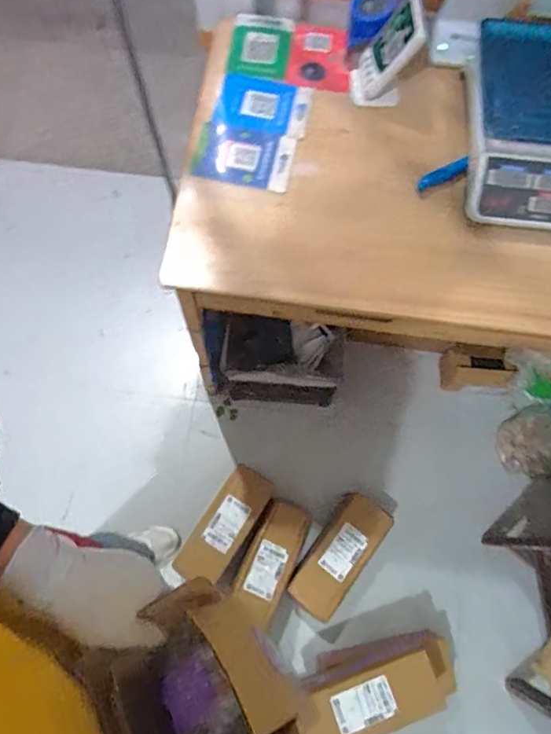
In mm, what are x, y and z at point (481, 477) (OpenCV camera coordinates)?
(613, 329, 1446)

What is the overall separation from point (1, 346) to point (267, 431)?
0.893 metres

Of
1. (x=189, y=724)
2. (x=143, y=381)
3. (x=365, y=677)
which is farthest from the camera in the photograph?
(x=143, y=381)

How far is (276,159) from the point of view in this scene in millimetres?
830

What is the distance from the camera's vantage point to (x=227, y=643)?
0.387 meters

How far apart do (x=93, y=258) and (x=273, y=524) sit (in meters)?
1.081

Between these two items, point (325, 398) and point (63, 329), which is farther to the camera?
point (63, 329)

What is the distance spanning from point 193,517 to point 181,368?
45.9cm

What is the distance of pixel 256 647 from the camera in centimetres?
40.2

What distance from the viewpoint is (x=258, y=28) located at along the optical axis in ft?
3.057

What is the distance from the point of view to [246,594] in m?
1.163

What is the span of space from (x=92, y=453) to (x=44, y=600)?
1.186m

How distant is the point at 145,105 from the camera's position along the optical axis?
173.9 cm

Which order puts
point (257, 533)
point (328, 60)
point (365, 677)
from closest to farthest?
point (328, 60) < point (365, 677) < point (257, 533)

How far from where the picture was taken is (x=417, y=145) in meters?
0.851

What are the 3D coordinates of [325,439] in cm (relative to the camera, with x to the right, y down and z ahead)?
(15.6, 22.9, 152.2)

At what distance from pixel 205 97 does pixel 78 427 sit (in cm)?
103.3

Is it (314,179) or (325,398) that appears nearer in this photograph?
(314,179)

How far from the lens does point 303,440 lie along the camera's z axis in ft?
5.019

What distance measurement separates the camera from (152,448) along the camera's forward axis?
1.459m

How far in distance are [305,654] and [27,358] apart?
3.904ft

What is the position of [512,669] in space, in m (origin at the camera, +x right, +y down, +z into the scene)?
(0.628, 0.800, 1.282)

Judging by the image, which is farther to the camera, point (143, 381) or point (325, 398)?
point (143, 381)
